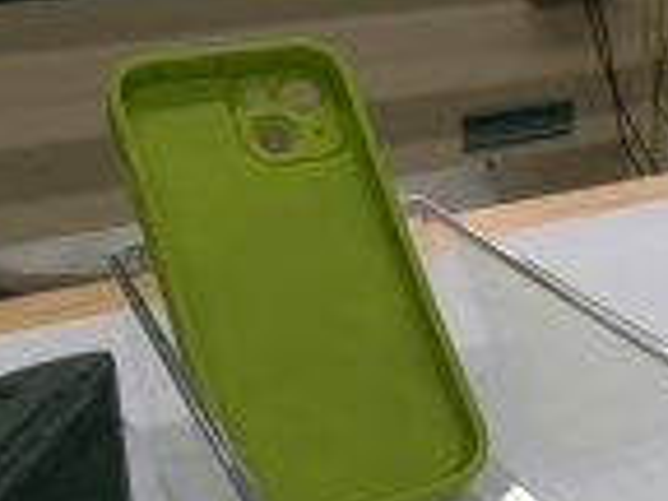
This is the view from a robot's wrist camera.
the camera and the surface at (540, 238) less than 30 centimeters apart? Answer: No
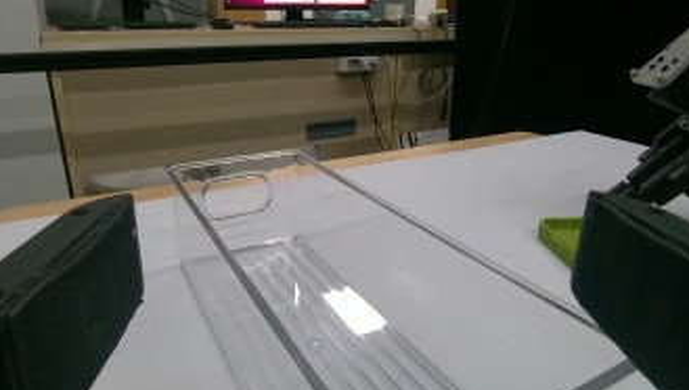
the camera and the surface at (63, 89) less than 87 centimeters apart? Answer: No
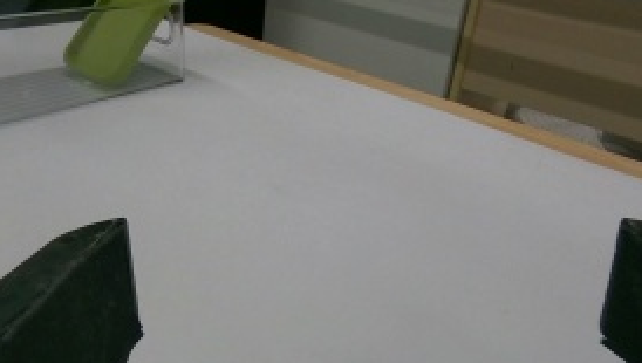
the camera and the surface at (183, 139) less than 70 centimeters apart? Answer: Yes
